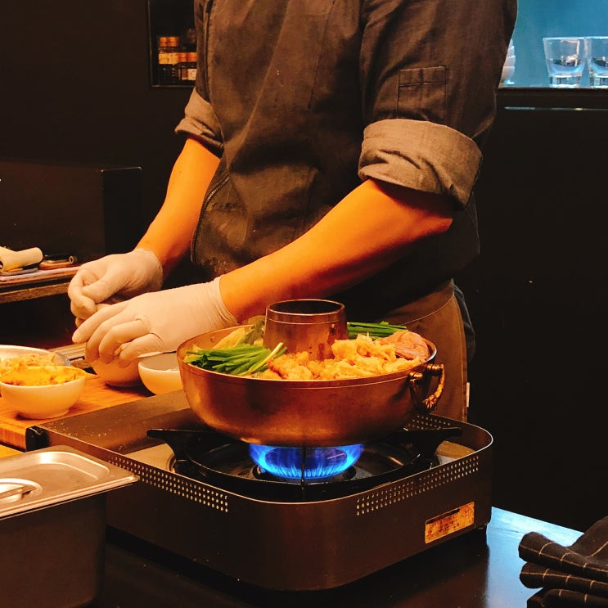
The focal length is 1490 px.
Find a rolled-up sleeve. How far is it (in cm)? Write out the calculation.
Position in the image: (421, 157)
Edges: (362, 143), (478, 171)
Apparent size = sqrt((478 - 362)**2 + (171 - 143)**2) = 119 px
True size ~ 15.4 cm
Distance from the camera = focal length * true size / apparent size = 1490 * 15.4 / 119 = 192.8 cm
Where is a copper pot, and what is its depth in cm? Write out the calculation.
Position in the image: (305, 403)
Edges: (187, 398), (433, 406)
Apparent size = sqrt((433 - 187)**2 + (406 - 398)**2) = 246 px
True size ~ 25.1 cm
Distance from the camera = focal length * true size / apparent size = 1490 * 25.1 / 246 = 152.0 cm
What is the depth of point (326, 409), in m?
1.511
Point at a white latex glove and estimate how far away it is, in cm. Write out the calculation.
Position in the image: (154, 322)
Edges: (75, 342), (222, 303)
Apparent size = sqrt((222 - 75)**2 + (342 - 303)**2) = 152 px
True size ~ 20.3 cm
Distance from the camera = focal length * true size / apparent size = 1490 * 20.3 / 152 = 199.0 cm
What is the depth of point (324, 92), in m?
2.068
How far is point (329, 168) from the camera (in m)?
2.120
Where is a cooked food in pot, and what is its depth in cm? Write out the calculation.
Position in the image: (307, 367)
Edges: (184, 360), (427, 353)
Apparent size = sqrt((427 - 184)**2 + (360 - 353)**2) = 243 px
True size ~ 25.9 cm
Distance from the camera = focal length * true size / apparent size = 1490 * 25.9 / 243 = 158.8 cm
